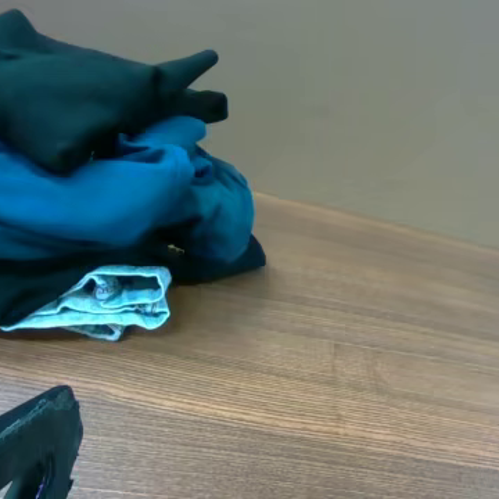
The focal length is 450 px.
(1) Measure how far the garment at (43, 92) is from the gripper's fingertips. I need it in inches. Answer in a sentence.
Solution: The garment at (43, 92) sits 10.8 in from the gripper's fingertips.
